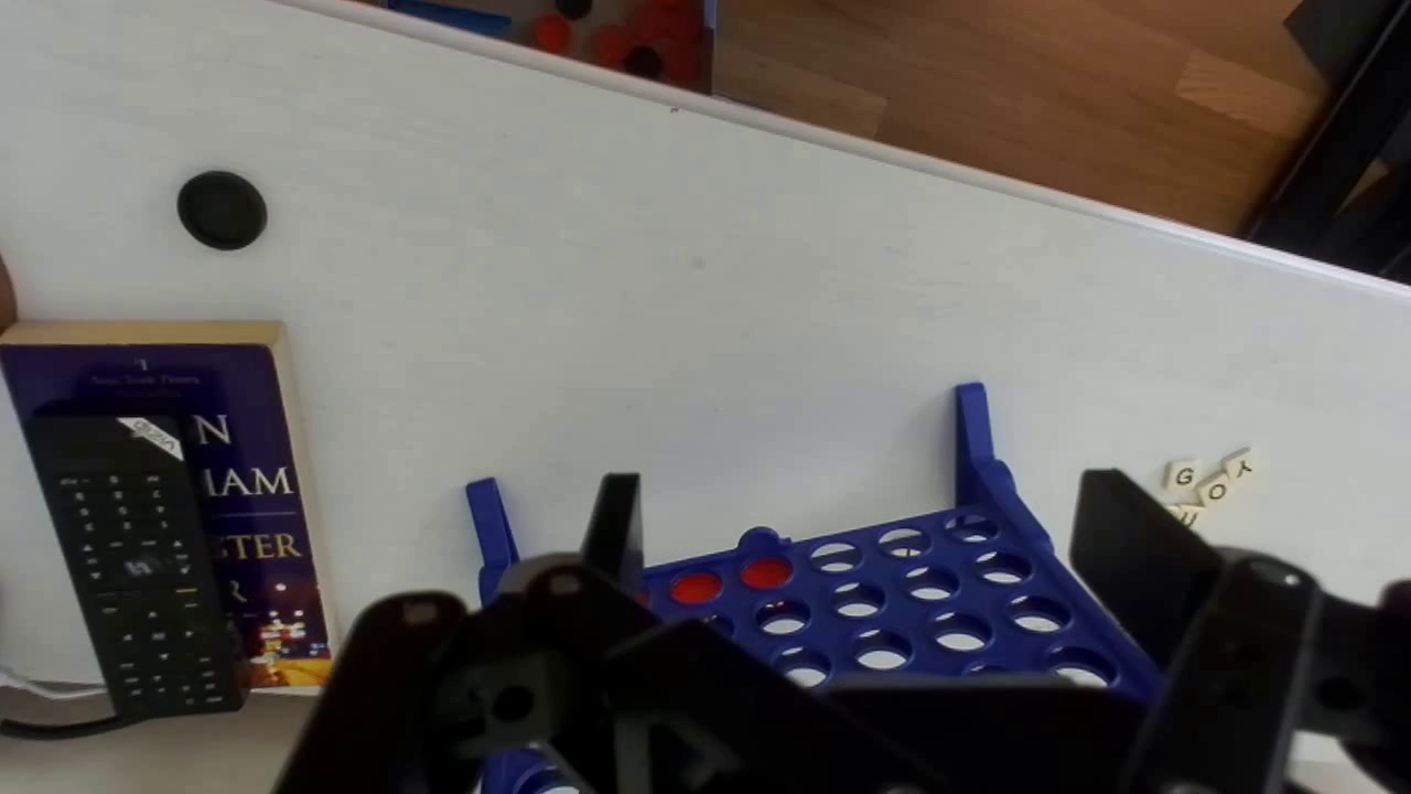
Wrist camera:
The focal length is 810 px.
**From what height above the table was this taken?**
Around 14.6 inches.

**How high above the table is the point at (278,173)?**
Around 0.0 inches.

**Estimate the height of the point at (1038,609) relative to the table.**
Around 4.6 inches.

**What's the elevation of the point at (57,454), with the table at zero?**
Around 2.1 inches.

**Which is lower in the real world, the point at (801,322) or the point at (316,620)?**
The point at (801,322).

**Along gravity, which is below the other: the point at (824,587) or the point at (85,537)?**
The point at (85,537).

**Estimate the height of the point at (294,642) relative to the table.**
Around 1.1 inches.

